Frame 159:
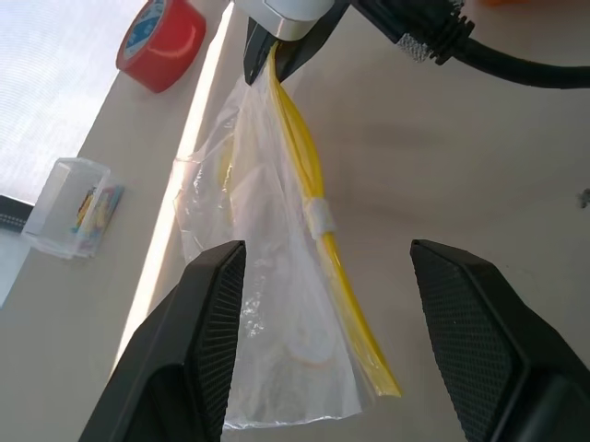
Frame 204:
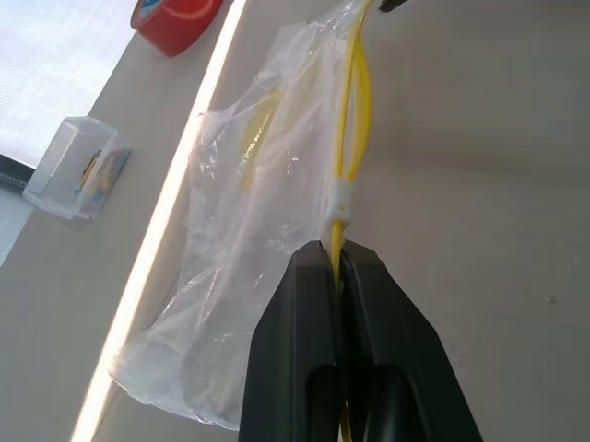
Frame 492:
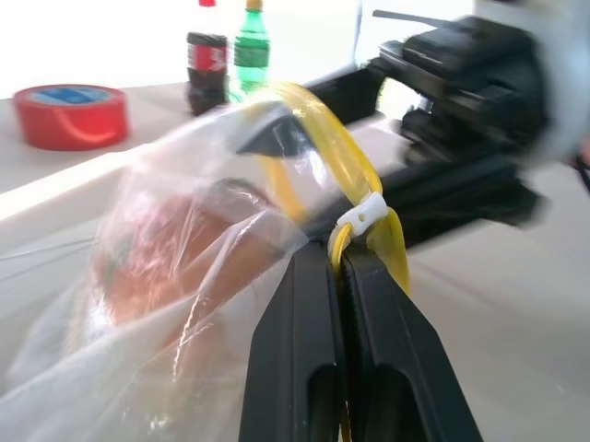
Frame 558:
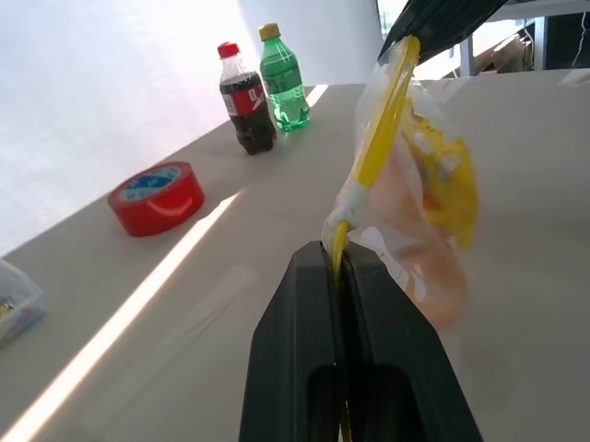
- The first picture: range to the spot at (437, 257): 8.8 cm
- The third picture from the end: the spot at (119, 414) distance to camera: 23.7 cm
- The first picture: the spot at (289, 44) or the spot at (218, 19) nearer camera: the spot at (289, 44)
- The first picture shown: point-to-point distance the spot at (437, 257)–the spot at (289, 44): 12.0 cm
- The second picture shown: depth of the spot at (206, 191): 26.0 cm
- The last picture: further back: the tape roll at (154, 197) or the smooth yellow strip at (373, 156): the tape roll
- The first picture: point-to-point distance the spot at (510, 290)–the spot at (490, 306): 0.8 cm
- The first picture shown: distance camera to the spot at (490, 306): 6.7 cm
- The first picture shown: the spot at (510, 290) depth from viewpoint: 7.1 cm
